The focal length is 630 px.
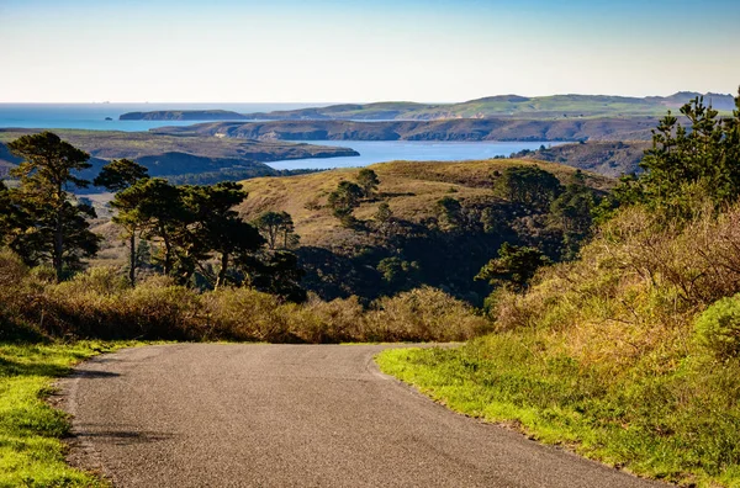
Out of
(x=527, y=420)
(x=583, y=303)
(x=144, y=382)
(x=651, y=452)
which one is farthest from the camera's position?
(x=583, y=303)

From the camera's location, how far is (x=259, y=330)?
26969 millimetres

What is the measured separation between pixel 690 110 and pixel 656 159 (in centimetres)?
447

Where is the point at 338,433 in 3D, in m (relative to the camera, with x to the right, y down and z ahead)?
(-0.53, 3.17, 10.60)

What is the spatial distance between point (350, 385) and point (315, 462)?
5.56 meters

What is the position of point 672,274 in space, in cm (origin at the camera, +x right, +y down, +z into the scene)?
(693, 69, 1448)

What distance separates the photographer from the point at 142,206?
39562 mm

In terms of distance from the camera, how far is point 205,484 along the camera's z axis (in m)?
8.14

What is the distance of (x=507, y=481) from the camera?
844 centimetres

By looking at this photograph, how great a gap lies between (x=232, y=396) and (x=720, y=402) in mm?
9048

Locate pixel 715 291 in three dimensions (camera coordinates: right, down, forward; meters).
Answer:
(7.67, 1.05, 14.02)

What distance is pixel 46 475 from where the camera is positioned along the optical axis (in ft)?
25.4

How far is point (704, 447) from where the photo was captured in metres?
9.07

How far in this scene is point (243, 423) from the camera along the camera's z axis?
1100 centimetres

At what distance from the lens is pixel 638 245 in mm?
15758

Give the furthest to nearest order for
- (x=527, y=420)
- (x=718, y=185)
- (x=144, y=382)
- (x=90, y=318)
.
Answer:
(x=718, y=185), (x=90, y=318), (x=144, y=382), (x=527, y=420)

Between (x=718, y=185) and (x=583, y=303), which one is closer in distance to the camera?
(x=583, y=303)

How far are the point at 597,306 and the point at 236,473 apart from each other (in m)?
10.7

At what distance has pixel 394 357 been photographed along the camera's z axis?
18281 millimetres

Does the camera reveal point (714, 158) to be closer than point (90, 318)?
No

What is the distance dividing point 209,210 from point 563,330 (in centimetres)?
3147

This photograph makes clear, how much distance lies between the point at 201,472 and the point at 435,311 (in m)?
29.6

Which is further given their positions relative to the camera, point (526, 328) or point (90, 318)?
point (90, 318)
